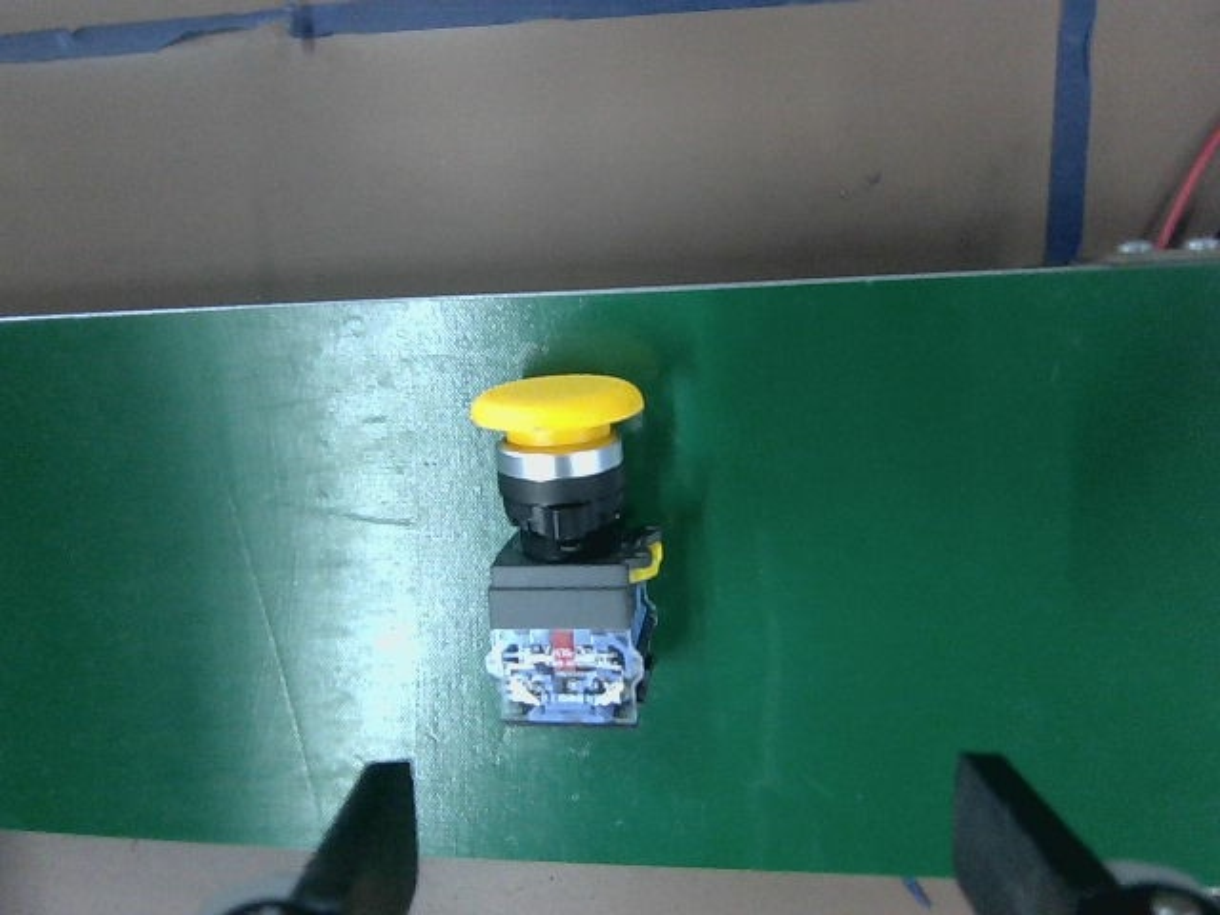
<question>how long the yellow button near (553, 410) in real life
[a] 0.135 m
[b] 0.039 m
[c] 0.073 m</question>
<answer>b</answer>
